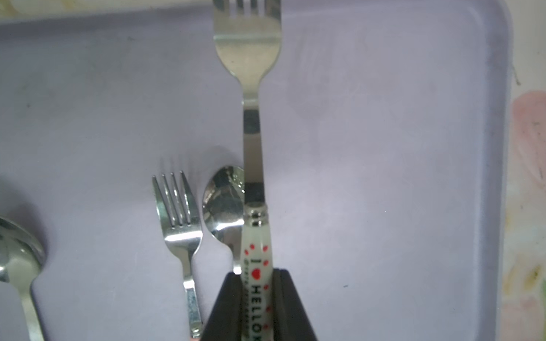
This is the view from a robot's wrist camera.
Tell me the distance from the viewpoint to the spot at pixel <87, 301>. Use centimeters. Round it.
16 cm
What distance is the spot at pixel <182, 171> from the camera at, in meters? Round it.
0.15 m
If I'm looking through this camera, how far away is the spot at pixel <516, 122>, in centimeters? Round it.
19 cm
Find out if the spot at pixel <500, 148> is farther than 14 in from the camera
Nope
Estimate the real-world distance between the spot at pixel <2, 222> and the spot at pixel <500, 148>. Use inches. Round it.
12 in
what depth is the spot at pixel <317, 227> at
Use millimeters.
173 mm
